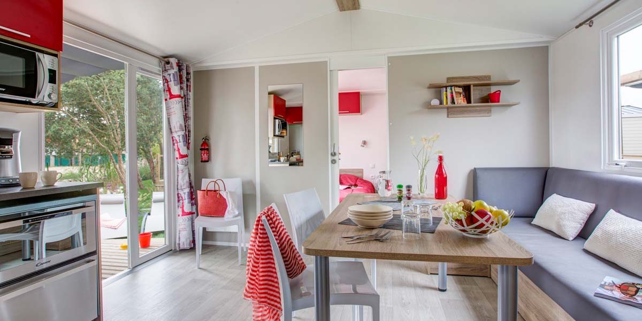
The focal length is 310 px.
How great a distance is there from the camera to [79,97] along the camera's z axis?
263cm

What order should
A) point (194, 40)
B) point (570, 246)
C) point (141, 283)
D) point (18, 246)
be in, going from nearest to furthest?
point (18, 246) → point (570, 246) → point (141, 283) → point (194, 40)

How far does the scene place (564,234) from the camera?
2.26 meters

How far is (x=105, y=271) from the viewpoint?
2992mm

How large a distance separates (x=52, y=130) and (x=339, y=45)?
2766mm

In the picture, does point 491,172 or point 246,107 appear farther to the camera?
point 246,107

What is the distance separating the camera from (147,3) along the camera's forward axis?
100 inches

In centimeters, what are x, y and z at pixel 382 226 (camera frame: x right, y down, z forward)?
(30, 32, 154)

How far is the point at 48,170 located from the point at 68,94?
719 mm

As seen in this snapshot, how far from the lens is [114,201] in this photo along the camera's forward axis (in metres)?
3.03

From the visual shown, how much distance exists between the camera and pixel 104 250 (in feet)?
11.2

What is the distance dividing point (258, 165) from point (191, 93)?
4.08ft

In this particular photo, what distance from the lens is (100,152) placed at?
9.25 feet

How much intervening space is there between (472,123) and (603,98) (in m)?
1.06

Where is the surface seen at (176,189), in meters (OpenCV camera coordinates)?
(-1.73, 0.34, 3.74)

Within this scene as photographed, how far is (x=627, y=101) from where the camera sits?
2303mm

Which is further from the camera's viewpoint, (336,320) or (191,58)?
(191,58)

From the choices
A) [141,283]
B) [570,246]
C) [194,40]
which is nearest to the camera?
[570,246]

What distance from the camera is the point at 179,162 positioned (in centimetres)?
363

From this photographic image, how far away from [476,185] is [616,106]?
4.11 feet

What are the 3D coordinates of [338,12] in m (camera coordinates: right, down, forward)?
(0.20, -1.67, 3.52)

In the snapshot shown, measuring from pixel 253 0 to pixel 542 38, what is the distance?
2.82 meters

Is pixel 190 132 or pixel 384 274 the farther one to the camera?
pixel 190 132
